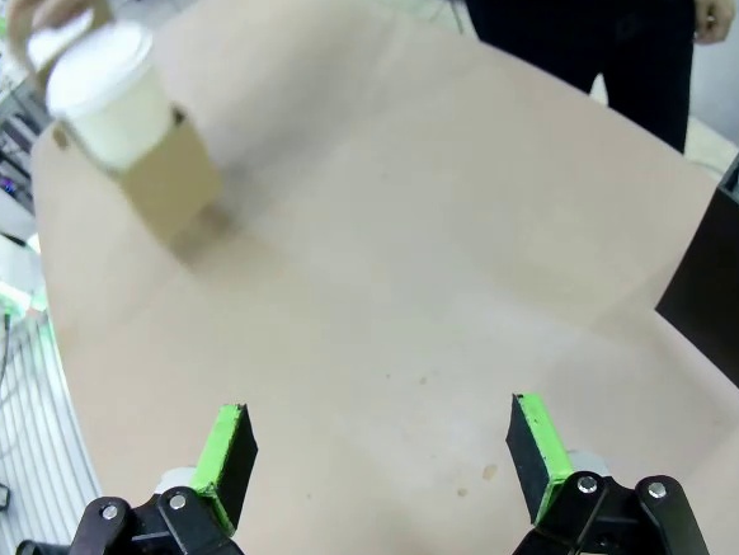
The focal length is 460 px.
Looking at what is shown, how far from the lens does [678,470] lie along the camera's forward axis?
238mm

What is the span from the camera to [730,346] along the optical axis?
233 millimetres

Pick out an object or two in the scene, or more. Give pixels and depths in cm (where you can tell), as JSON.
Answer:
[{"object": "carrier", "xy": [161, 174], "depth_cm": 35.9}, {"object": "cup", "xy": [108, 95]}]

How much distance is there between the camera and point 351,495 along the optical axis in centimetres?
29.6

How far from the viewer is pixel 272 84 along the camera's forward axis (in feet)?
1.81

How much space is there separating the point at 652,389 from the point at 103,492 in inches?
18.39

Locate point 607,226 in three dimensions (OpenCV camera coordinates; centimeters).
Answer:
(18.9, -4.2, 33.4)

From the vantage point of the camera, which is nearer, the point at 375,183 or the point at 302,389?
the point at 302,389

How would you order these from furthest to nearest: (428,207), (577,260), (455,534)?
(428,207) > (577,260) > (455,534)

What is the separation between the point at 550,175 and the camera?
1.217 ft

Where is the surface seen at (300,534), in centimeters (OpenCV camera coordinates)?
(-4.9, 18.2, 29.2)

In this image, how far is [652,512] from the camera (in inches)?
2.95

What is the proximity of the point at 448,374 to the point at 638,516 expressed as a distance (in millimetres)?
239

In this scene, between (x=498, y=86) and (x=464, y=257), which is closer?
(x=464, y=257)

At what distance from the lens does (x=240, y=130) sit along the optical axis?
20.59 inches

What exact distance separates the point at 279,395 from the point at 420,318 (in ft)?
0.41

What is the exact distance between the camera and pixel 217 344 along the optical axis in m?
0.39

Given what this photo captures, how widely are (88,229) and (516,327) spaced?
0.54 m
